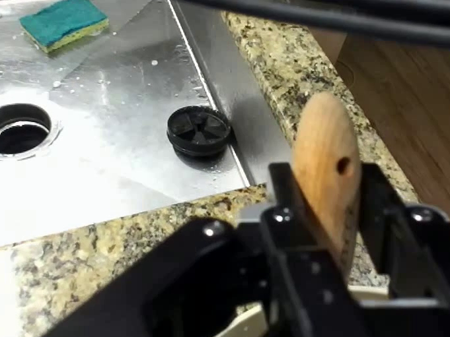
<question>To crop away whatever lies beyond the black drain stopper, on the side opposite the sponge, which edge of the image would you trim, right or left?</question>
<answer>right</answer>
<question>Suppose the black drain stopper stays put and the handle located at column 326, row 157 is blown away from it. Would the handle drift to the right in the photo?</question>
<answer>yes</answer>
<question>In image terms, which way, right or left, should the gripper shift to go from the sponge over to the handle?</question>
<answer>right</answer>
